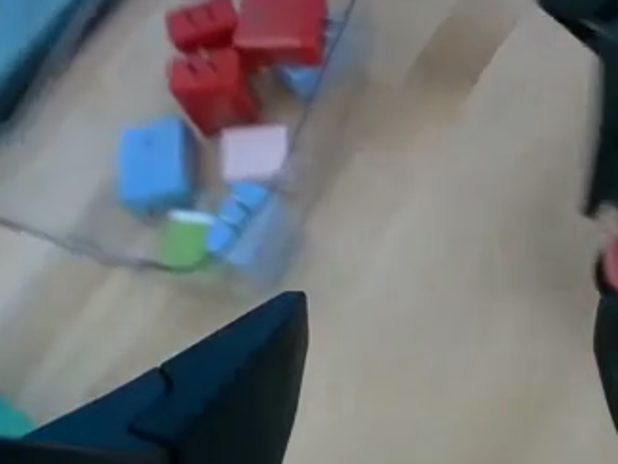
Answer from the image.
### Express, in the camera's frame, the shift needed to bring the red block located at (206, 77) to the location of the red plug located at (282, 18): left/right, up/down, forward/back.
Options: left: 1.8 in, down: 1.6 in and forward: 0.6 in | right: 1.8 in, down: 1.6 in and forward: 0.6 in | right: 1.8 in, up: 1.6 in and forward: 0.6 in | left: 1.8 in, up: 1.6 in and forward: 0.6 in
right: 1.8 in, up: 1.6 in and forward: 0.6 in

### Is the red block located at (206, 77) over 5 in wide?
Options: Yes | No
No

